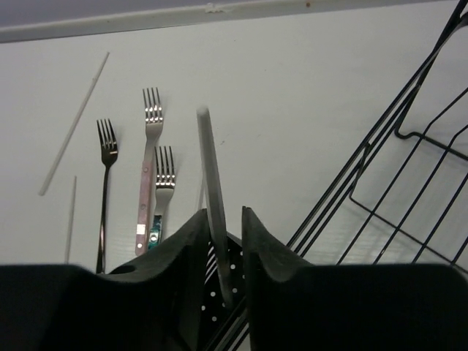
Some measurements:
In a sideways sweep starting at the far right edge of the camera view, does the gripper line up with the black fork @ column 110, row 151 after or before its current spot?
After.

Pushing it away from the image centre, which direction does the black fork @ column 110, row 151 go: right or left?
Left.

